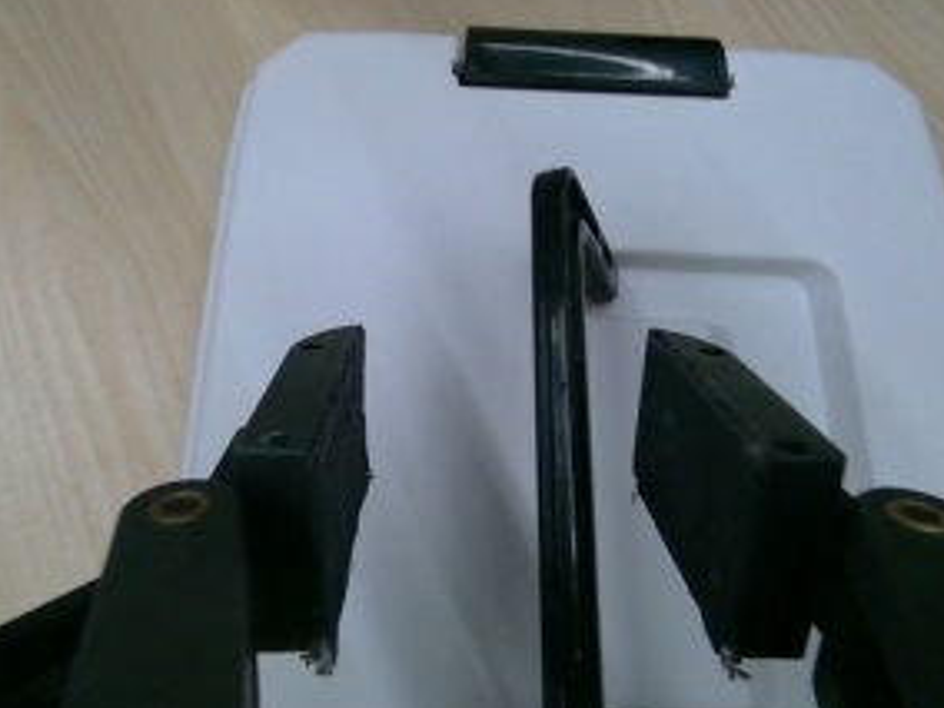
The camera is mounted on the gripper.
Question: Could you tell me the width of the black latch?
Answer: approx. 15 mm

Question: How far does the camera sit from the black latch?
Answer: approx. 182 mm

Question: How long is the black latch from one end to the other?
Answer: approx. 67 mm

